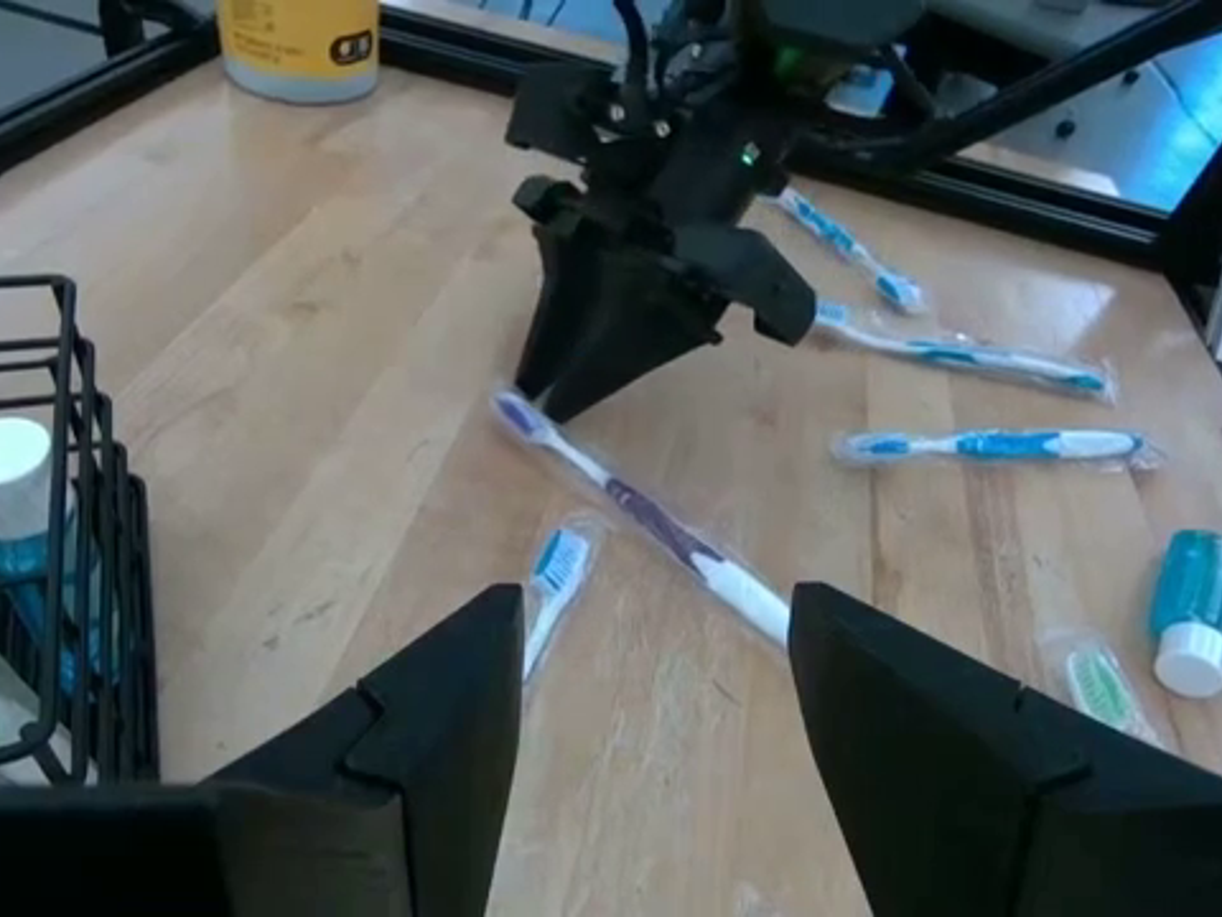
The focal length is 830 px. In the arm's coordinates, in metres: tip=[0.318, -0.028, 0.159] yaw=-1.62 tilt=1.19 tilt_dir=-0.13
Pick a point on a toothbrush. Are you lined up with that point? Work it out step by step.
Toothbrush: at (726, 576)
Where the gripper would land if lowered straight down: below the image
Error right in the image: about 0.081 m
Error up in the image: about 0.146 m
Image right, in the arm's axes = (cos(yaw), sin(yaw)) = (cos(-1.62), sin(-1.62)) = (-0.049, -0.999)
Image up, in the arm's axes = (-sin(yaw), cos(yaw)) = (0.999, -0.049)
Move = error right * image right + error up * image up = 0.081 * (-0.049, -0.999) + 0.146 * (0.999, -0.049) = (0.142, -0.088) m
New position = tip + move = (0.318, -0.028) + (0.142, -0.088) = (0.460, -0.116) m
Distance to move = sqrt(0.142^2 + (-0.088)^2) = 0.167 m
Lined up (within 0.02 m)? 0.167 >= 0.02, so no
